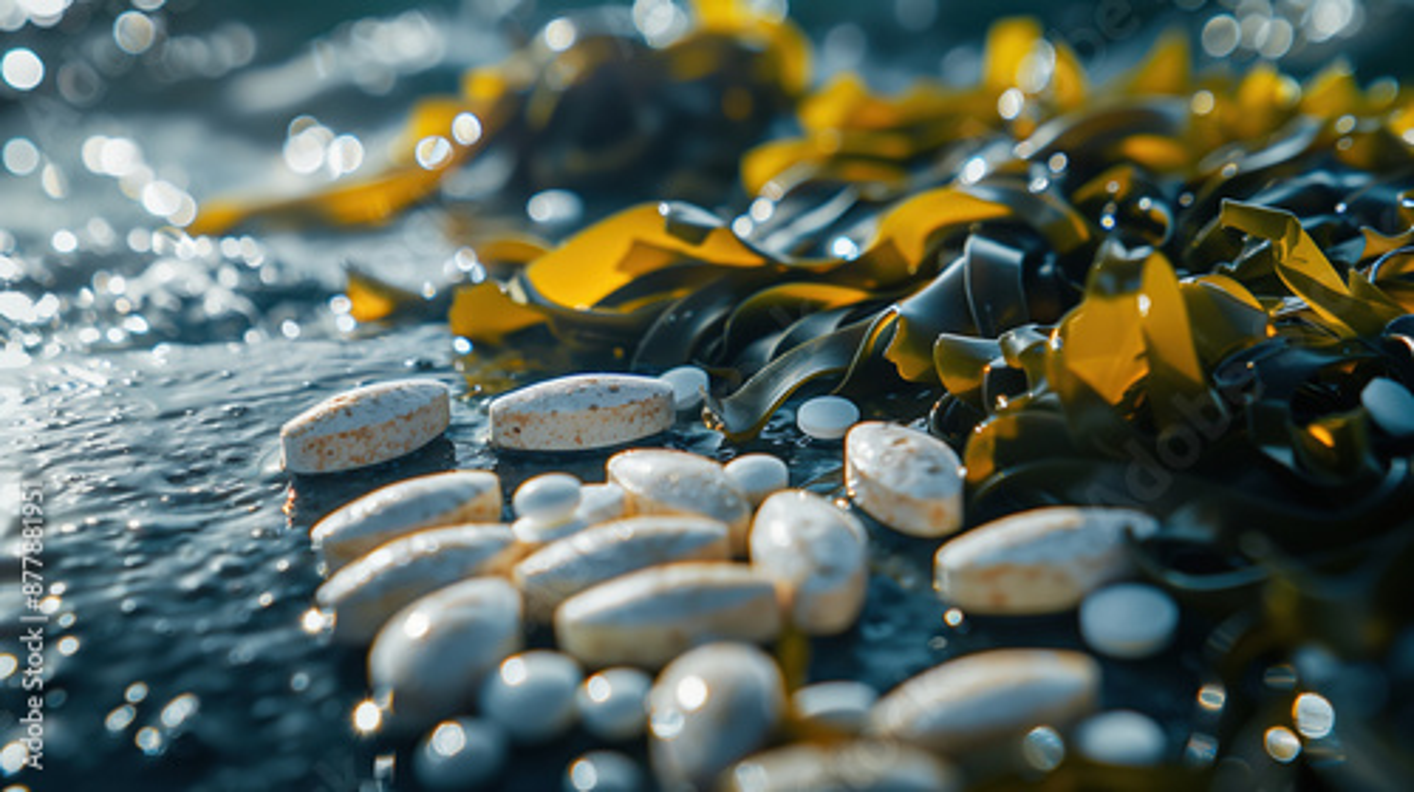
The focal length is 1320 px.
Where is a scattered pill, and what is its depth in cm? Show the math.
Position in the image: (583, 411)
Edges: (493, 422), (671, 403)
Span in the image = sqrt((671 - 493)**2 + (422 - 403)**2) = 179 px
Real span ~ 2.0 cm
Depth = focal length * real span / span in the image = 1320 * 2.0 / 179 = 14.7 cm
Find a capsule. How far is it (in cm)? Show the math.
Position in the image: (665, 612)
Edges: (555, 632), (773, 595)
Span in the image = sqrt((773 - 555)**2 + (632 - 595)**2) = 221 px
Real span ~ 1.7 cm
Depth = focal length * real span / span in the image = 1320 * 1.7 / 221 = 10.2 cm
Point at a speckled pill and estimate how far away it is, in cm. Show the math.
Position in the image: (405, 513)
Edges: (315, 541), (499, 485)
Span in the image = sqrt((499 - 315)**2 + (541 - 485)**2) = 192 px
Real span ~ 1.8 cm
Depth = focal length * real span / span in the image = 1320 * 1.8 / 192 = 12.4 cm
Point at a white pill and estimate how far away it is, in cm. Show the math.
Position in the image: (988, 700)
Edges: (869, 722), (1098, 677)
Span in the image = sqrt((1098 - 869)**2 + (722 - 677)**2) = 233 px
Real span ~ 1.7 cm
Depth = focal length * real span / span in the image = 1320 * 1.7 / 233 = 9.6 cm
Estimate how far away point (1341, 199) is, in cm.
18.0
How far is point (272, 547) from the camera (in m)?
0.13
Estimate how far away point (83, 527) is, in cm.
13.6
